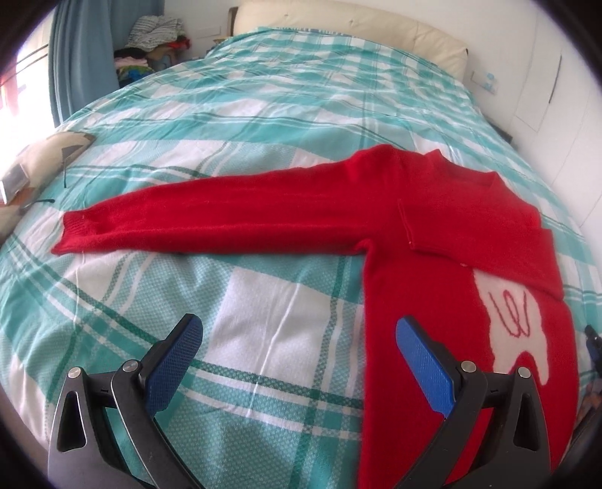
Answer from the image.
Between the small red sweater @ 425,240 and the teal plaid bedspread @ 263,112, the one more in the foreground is the small red sweater.
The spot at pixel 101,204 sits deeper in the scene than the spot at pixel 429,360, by 12 cm.
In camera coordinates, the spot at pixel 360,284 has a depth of 18 cm.
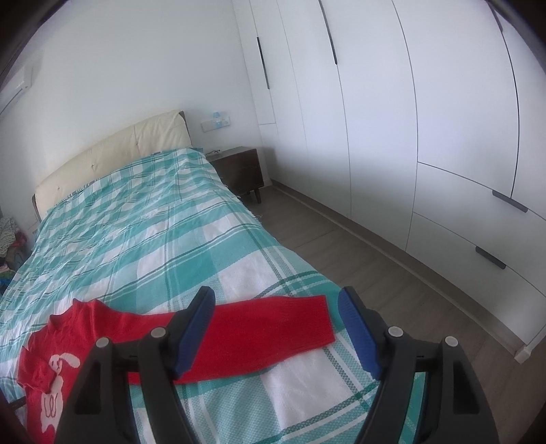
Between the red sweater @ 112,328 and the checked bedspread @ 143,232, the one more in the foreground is the red sweater.
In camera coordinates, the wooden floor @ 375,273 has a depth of 93 cm.
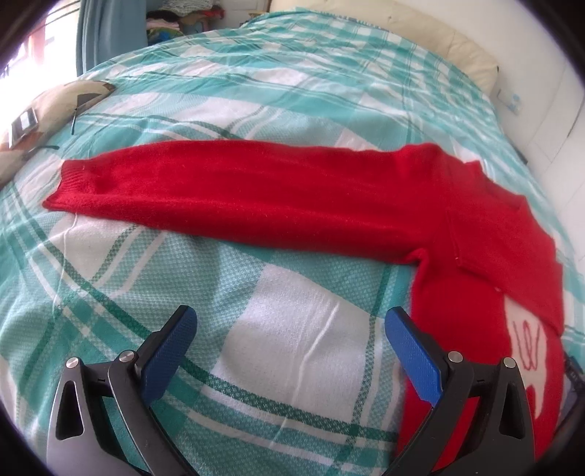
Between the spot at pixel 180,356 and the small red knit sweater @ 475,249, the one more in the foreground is the spot at pixel 180,356.
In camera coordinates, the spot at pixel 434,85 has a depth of 70 cm.
